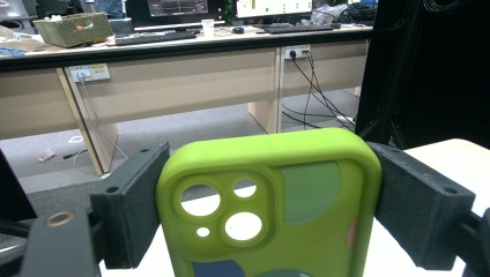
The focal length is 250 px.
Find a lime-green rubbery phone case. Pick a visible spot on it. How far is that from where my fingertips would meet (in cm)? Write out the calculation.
Where the fingertips would meet: at (265, 155), depth ≈ 11.4 cm
Lime-green rubbery phone case: at (290, 230), depth ≈ 8.9 cm
Ahead = object depth - fingertip depth = 8.9 - 11.4 = -2.5 cm
Right of the fingertips ≈ 0.7 cm
Down from the fingertips ≈ 2.5 cm
Straight-line distance = √(ahead² + right² + down²) = √((-2.5)² + 0.7² + 2.5²) = 3.6 cm
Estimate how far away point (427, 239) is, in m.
0.068
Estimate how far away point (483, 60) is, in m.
0.992
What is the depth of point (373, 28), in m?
1.178
